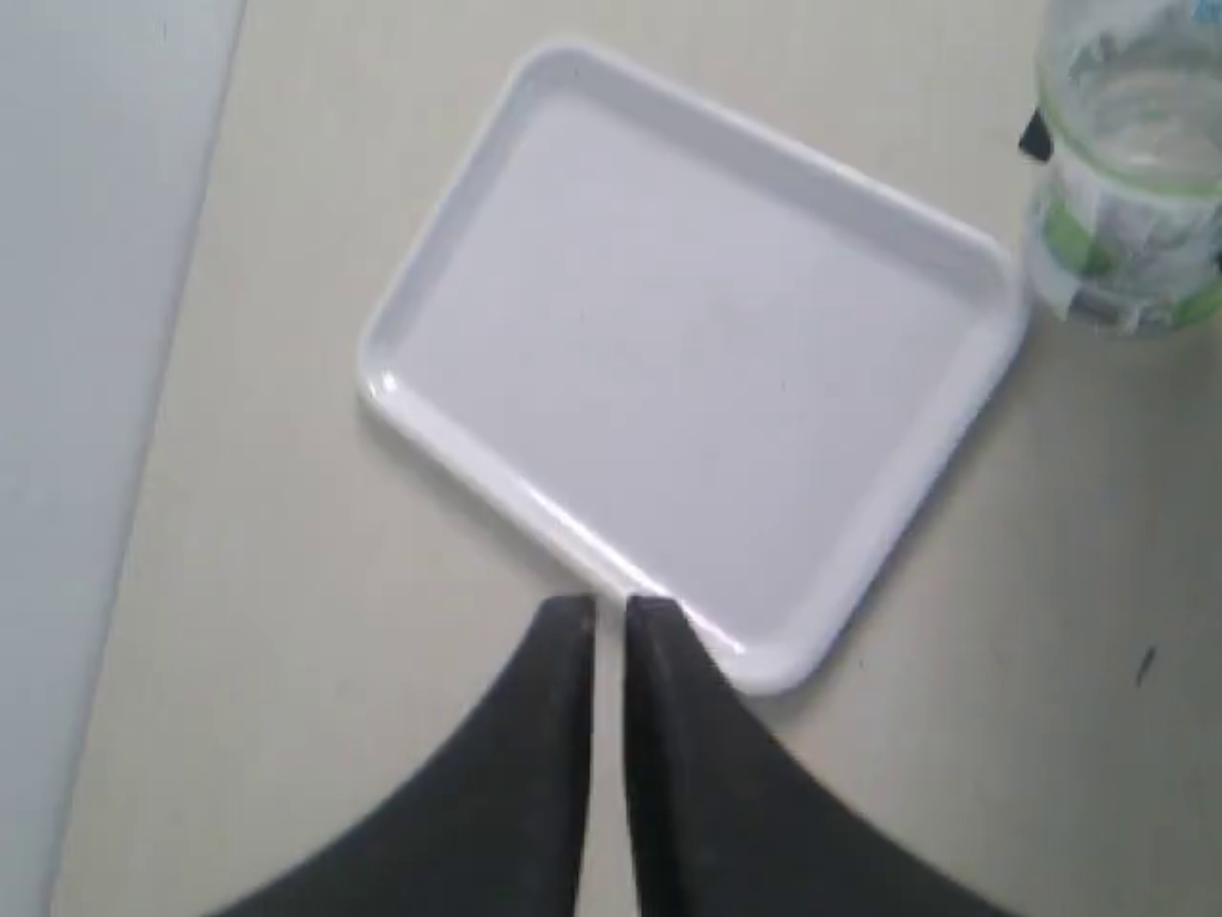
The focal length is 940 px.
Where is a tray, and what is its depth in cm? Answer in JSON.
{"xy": [686, 344], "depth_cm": 40.4}
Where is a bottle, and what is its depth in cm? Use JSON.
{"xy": [1133, 180], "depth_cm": 23.5}
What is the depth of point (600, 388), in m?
0.414
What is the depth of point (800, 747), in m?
0.359
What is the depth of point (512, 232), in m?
0.445
